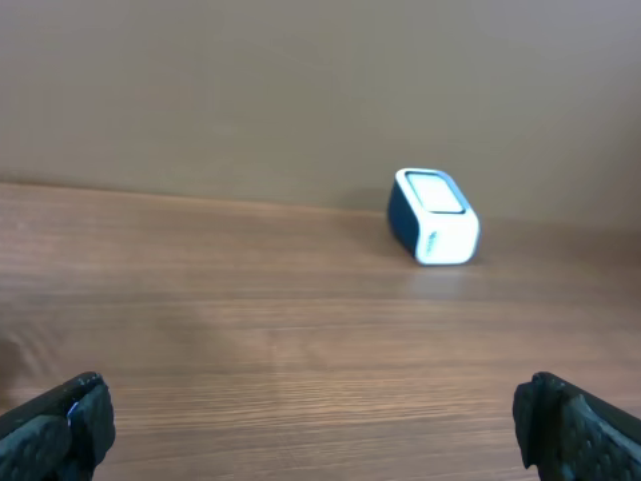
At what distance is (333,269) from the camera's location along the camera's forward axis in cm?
50.9

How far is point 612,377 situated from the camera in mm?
421

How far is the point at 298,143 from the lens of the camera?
0.610 meters

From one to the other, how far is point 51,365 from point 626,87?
828mm

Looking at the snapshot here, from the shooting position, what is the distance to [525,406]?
0.097 m

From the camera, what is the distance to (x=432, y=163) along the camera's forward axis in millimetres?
668

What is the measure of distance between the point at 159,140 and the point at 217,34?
0.509ft

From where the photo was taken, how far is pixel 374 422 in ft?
1.057

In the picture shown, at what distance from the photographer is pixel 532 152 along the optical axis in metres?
0.694

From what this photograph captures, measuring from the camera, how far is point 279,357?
14.43 inches

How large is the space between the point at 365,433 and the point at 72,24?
1.723ft

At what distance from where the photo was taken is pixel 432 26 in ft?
1.846

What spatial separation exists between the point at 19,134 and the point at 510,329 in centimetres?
62.7

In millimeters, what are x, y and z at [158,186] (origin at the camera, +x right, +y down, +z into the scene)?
(-226, -75, 603)

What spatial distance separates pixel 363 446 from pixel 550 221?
0.635m

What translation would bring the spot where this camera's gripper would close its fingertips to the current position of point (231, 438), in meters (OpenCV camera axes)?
(-0.059, 0.099, 0.194)

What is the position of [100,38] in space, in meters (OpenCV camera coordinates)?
(-0.255, -0.235, 0.499)

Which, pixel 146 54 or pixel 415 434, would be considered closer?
pixel 415 434

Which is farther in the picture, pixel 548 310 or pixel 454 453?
pixel 548 310

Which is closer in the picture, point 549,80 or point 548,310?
point 548,310

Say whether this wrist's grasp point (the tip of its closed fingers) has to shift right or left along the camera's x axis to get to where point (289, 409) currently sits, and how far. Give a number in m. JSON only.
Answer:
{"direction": "left", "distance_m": 0.022}

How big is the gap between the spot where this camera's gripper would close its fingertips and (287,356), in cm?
28.3

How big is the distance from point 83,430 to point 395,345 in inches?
13.65

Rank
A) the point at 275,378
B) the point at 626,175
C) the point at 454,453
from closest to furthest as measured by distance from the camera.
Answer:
1. the point at 454,453
2. the point at 275,378
3. the point at 626,175

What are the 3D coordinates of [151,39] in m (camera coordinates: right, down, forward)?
(-0.200, -0.237, 0.509)

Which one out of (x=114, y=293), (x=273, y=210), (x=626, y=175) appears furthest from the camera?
(x=626, y=175)

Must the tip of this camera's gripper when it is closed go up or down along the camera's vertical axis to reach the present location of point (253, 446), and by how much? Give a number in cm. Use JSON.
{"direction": "down", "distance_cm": 10.3}
